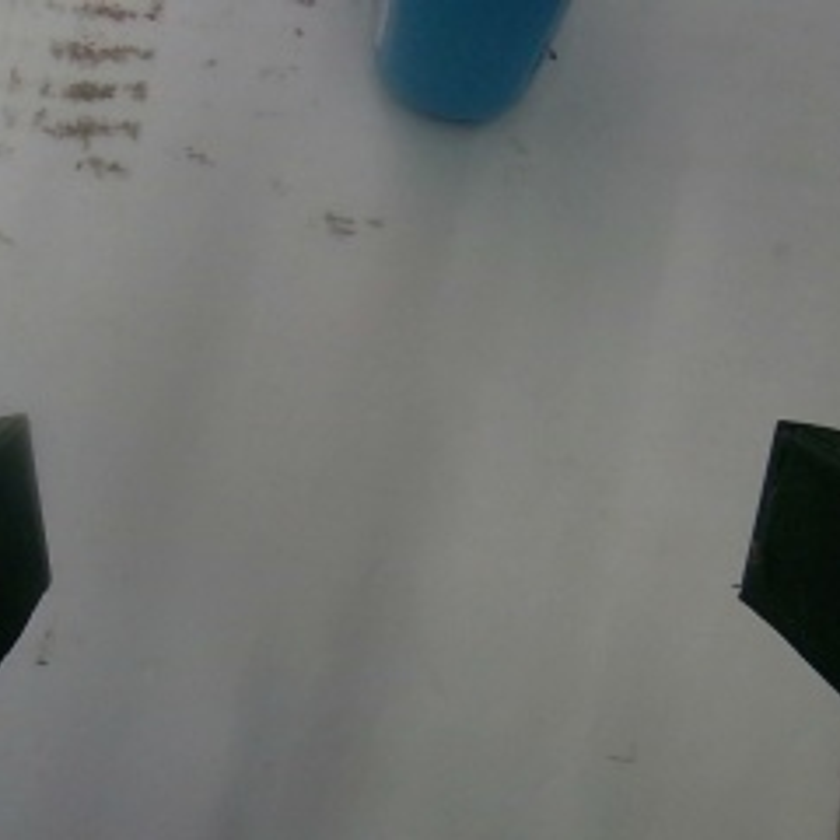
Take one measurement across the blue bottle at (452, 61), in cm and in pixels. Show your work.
True size ≈ 4.1 cm
Edge pixels: (379, 61), (540, 61)
Apparent size = 540 - 379 = 161 px
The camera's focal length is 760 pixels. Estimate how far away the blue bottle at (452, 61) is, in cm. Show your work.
Depth = focal length × true size / apparent size = 760 × 4.1 / 161 = 19.4 cm
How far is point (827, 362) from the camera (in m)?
0.211
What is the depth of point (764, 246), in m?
0.213
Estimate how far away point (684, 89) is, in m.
0.215
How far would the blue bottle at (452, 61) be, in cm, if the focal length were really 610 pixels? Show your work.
Depth = focal length × true size / apparent size = 610 × 4.1 / 161 = 15.5 cm
